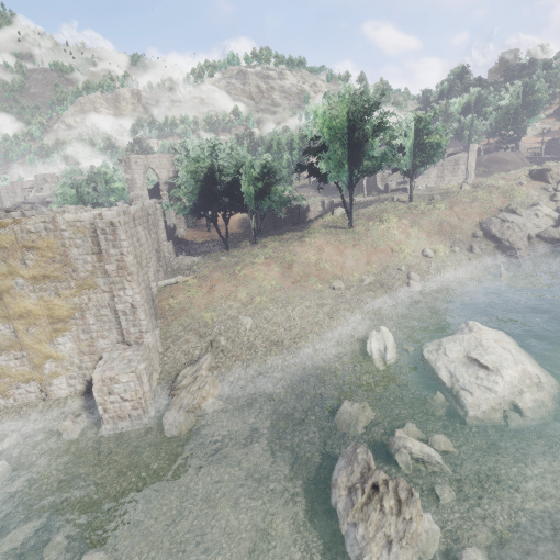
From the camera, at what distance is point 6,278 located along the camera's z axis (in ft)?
58.3

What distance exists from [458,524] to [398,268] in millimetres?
22301

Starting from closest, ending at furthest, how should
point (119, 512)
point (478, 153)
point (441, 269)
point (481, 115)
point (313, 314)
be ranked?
1. point (119, 512)
2. point (313, 314)
3. point (441, 269)
4. point (478, 153)
5. point (481, 115)

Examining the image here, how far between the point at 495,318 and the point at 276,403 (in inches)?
669

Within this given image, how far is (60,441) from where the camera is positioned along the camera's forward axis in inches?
672

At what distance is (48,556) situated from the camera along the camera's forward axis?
39.9 ft

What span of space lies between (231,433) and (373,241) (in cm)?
2271

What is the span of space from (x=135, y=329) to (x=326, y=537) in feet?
45.9

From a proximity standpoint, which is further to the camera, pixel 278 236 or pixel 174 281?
pixel 278 236

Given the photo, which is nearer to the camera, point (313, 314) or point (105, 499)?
point (105, 499)

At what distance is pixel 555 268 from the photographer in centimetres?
3053

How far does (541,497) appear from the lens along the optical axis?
11025 millimetres

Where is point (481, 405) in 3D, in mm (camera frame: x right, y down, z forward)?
(9001, 5620, 14831)

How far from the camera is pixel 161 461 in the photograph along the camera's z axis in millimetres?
15157

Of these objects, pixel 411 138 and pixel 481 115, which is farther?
pixel 481 115

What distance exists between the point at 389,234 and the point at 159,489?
1103 inches

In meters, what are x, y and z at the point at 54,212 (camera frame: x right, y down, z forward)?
(-16.10, -4.72, 26.54)

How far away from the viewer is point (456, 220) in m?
36.1

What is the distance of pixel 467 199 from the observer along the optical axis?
3821 centimetres

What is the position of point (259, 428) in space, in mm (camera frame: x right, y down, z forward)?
(-923, 6985, 15997)

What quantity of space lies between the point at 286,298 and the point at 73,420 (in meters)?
15.0

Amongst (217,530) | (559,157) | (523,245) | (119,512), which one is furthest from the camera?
(559,157)

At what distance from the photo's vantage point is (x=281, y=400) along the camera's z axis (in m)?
17.6
